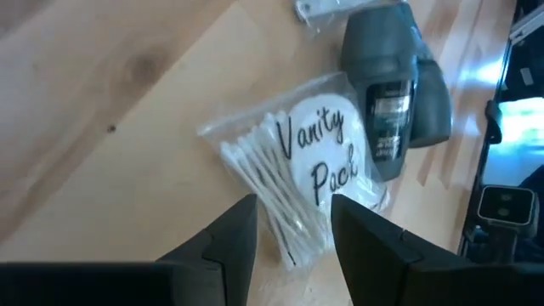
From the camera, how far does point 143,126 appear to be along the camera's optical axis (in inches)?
4.60

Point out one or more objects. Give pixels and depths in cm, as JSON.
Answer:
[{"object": "packet", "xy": [297, 184], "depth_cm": 13.1}]

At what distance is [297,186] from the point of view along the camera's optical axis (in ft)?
0.429

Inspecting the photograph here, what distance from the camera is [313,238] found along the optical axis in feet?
0.452

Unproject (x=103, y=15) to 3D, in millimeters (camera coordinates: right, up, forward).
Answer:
(-69, 56, 110)

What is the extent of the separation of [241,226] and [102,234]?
2.65 inches

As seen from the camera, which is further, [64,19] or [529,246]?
[529,246]

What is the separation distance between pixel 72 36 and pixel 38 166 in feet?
0.163

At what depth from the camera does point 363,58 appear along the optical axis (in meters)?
0.160

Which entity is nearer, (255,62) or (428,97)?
(255,62)

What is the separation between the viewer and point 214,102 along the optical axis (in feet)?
0.448

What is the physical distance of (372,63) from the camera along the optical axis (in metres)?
0.159

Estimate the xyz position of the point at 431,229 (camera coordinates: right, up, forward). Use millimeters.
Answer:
(150, -71, 260)

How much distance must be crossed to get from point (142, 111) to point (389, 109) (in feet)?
0.445

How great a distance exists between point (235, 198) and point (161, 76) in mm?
67

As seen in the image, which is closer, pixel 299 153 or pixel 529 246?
pixel 299 153

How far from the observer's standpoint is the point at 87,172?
10.5 centimetres

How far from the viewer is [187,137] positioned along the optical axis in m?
0.128
